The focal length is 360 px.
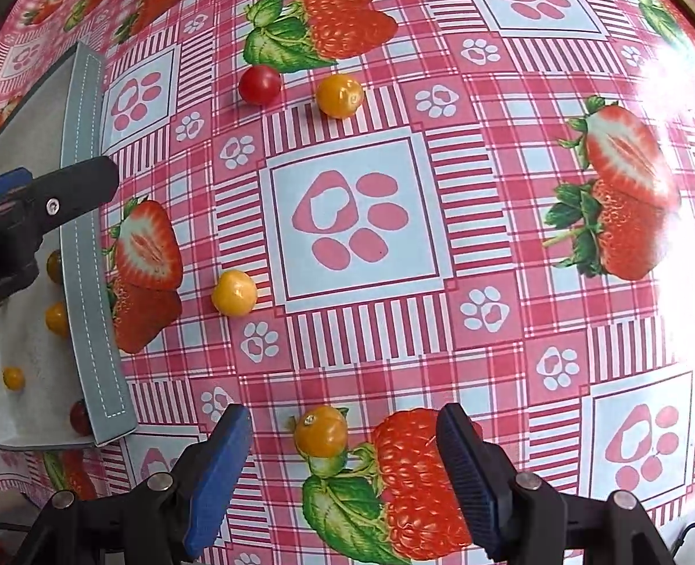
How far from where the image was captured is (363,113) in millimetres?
153

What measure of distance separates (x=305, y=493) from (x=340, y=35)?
0.764ft

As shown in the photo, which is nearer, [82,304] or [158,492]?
[158,492]

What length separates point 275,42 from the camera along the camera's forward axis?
0.546 feet

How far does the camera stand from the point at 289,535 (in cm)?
14.5

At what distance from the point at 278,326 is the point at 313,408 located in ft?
0.129

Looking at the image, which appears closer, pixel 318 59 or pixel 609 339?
pixel 609 339

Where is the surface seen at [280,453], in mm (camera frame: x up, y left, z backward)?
(-79, 31, -151)

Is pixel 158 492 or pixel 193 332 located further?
pixel 193 332

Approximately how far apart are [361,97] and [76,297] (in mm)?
175

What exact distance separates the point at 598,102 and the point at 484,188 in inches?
3.31

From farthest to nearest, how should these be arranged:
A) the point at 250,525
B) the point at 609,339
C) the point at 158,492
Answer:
the point at 250,525 > the point at 609,339 > the point at 158,492

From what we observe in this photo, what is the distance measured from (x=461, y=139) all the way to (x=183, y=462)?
15.7 cm

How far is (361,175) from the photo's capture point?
5.98 inches

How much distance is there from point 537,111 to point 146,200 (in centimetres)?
20.8

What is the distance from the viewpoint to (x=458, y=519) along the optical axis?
0.129 meters

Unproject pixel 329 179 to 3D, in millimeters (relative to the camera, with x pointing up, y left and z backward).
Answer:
(46, 8, -154)

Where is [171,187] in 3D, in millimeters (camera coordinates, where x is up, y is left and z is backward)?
(54, 95, -174)

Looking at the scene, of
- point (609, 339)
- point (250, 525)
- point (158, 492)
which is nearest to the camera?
point (158, 492)

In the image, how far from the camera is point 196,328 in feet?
0.543

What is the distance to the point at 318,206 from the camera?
0.154m

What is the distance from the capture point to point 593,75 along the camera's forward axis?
0.419 ft

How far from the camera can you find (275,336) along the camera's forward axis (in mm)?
155
